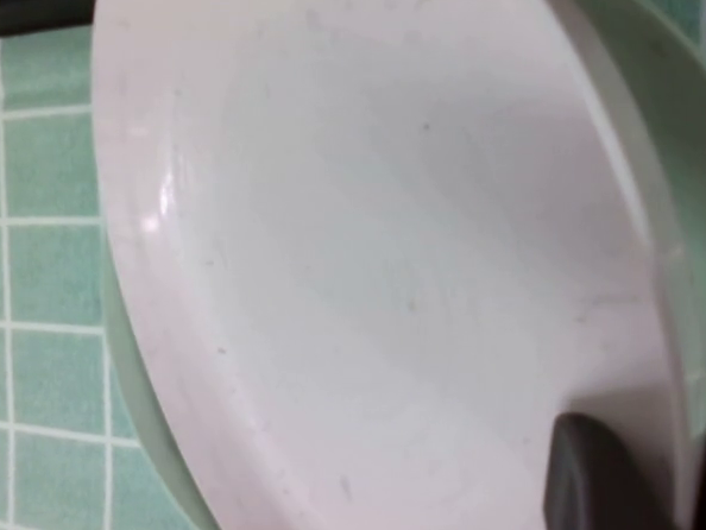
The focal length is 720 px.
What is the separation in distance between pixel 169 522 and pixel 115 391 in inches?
2.10

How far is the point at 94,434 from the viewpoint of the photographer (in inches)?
11.03

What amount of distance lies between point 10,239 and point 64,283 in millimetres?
32

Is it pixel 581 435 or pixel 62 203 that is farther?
pixel 62 203

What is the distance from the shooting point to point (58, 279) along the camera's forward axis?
0.921ft

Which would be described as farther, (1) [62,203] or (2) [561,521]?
(1) [62,203]

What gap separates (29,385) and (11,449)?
31 millimetres

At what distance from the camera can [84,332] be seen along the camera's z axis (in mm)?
278

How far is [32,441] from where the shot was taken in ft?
0.96

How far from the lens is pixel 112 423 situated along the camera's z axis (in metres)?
0.28

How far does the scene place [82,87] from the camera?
26.9 centimetres

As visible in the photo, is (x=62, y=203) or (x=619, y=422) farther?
(x=62, y=203)

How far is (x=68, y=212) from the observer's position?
0.907ft

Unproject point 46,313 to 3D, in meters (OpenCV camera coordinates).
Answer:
(-0.122, 0.019, 0.284)

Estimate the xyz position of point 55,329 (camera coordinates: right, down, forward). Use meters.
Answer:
(-0.118, 0.026, 0.283)

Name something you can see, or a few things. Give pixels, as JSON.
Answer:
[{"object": "pink plate", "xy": [379, 272]}]

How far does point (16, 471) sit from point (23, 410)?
2.7 cm

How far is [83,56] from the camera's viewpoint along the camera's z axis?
267 millimetres
